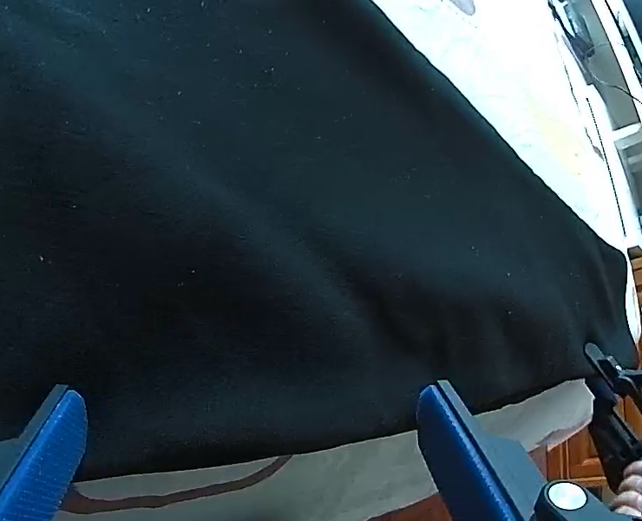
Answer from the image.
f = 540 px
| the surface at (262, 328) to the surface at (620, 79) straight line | 1.902 m |
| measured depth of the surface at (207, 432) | 0.131 m |
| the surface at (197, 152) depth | 0.147 m |
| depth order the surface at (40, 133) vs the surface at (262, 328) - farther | the surface at (262, 328) |
